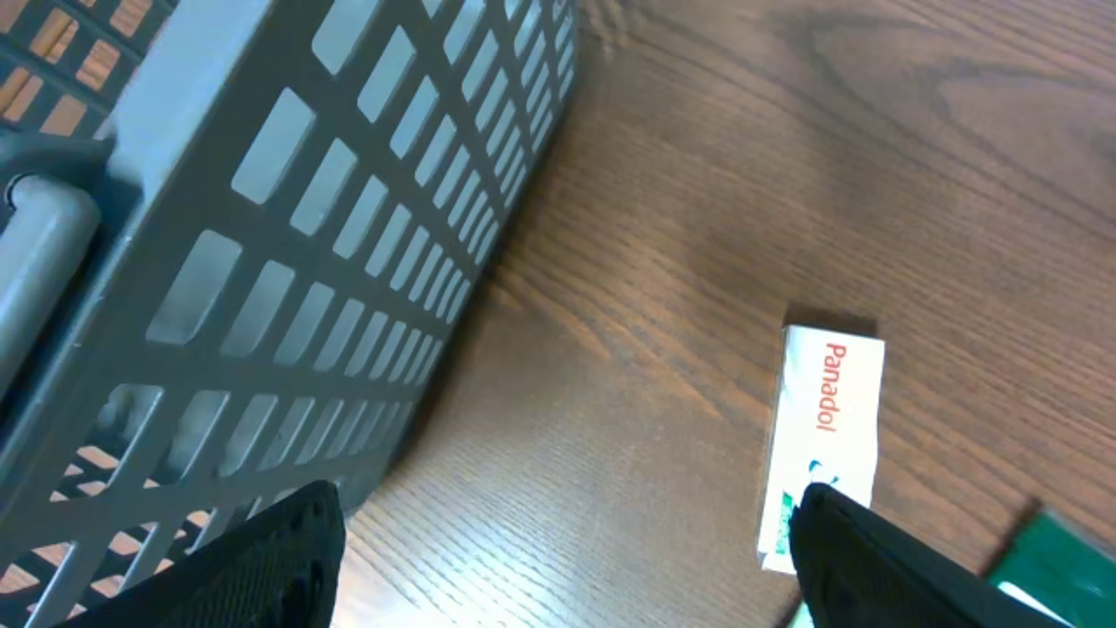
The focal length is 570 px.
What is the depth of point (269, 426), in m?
0.196
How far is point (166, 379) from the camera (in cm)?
13.7
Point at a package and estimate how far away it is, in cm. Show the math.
Pixel: (827, 403)
Edge pixels: (771, 446), (875, 460)
Size in pixels = sqrt((875 - 771)**2 + (460 - 446)**2) = 105 px
Physical size ~ 5.3 cm
Distance from the camera = focal length * physical size / size in pixels = 570 * 5.3 / 105 = 28.8 cm
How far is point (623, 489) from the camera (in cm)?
32.6
